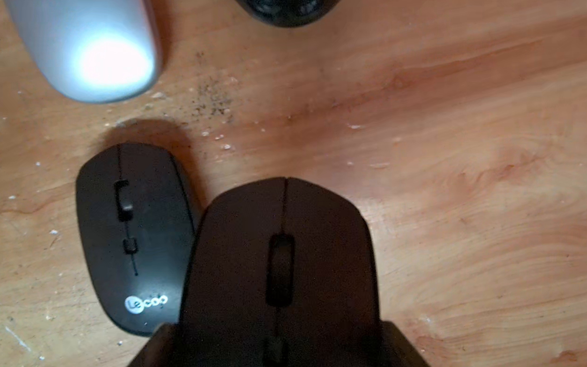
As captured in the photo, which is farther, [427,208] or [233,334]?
[427,208]

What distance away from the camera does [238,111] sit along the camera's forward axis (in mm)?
154

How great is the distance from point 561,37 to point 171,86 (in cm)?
18.7

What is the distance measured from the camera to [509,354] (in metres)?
0.204

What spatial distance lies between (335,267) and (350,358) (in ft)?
0.066

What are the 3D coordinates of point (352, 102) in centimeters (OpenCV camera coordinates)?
(2.9, -3.7, 15.5)

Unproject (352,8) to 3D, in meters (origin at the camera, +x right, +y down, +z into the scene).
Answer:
(0.027, -0.075, 0.142)

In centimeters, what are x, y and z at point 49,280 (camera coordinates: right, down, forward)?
(-14.2, 5.2, 17.9)

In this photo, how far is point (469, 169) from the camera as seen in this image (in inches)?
6.59

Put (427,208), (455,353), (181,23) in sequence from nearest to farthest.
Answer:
(181,23)
(427,208)
(455,353)

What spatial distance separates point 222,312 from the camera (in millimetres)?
81

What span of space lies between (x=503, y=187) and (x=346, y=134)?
0.288 feet

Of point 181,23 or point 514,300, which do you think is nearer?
point 181,23

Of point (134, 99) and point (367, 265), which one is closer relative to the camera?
point (367, 265)

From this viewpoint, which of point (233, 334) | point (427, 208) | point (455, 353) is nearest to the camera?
point (233, 334)

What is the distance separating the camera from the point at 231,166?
6.40 inches

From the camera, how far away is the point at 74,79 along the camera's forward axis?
130mm

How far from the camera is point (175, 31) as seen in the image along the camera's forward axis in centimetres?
14.2

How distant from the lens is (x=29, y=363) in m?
0.195

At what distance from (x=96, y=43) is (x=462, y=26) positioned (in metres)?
0.163

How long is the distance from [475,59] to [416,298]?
12.4 cm

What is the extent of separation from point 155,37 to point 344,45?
86 millimetres

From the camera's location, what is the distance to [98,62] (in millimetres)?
127
